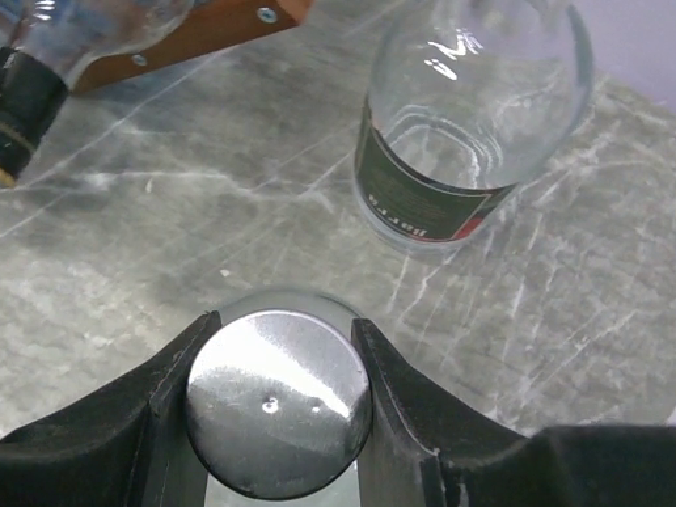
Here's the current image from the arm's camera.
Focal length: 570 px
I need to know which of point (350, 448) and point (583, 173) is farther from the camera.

point (583, 173)

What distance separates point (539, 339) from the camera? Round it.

14 in

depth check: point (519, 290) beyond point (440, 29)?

yes

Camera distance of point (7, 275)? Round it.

13 in

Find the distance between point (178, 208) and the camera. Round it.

14 in

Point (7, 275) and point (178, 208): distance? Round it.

4 in

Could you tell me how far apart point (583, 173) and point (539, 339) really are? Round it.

5 in

